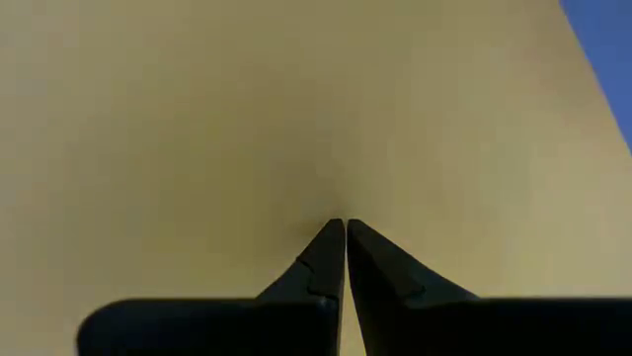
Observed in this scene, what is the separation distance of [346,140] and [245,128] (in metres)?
0.035

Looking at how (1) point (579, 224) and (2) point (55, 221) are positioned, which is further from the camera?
(1) point (579, 224)

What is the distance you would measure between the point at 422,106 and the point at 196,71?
0.078m

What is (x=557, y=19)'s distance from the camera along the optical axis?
0.403ft

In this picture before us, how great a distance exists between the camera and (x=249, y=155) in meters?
0.106

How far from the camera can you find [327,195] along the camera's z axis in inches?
4.50

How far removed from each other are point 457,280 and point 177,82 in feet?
0.426

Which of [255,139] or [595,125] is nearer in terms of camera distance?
[255,139]

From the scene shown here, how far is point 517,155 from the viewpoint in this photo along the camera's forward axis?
130mm

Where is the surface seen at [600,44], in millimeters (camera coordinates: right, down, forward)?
(114, -55, 128)

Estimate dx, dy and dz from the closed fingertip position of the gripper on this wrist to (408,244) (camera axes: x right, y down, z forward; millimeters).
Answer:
(25, 6, 15)

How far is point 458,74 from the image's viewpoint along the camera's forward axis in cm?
11.8

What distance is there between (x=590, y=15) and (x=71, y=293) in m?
0.210

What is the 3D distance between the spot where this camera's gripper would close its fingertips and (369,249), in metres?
0.031

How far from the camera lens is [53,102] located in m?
0.089

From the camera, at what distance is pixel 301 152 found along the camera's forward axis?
110 millimetres

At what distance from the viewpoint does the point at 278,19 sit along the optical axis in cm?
9.9

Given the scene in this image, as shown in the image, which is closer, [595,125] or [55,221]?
[55,221]

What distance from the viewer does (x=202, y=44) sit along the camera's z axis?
0.097m

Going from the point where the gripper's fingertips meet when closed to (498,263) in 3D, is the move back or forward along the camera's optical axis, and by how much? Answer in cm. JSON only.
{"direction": "forward", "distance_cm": 2.8}

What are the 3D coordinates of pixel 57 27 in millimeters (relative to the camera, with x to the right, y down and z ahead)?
(-70, -41, 85)

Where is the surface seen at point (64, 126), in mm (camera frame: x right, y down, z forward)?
(-73, -16, 91)

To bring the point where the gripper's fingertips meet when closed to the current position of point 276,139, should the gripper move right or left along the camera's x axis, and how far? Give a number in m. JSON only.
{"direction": "left", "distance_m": 0.024}

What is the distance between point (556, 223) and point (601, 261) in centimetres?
3.7

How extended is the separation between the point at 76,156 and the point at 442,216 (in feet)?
0.418
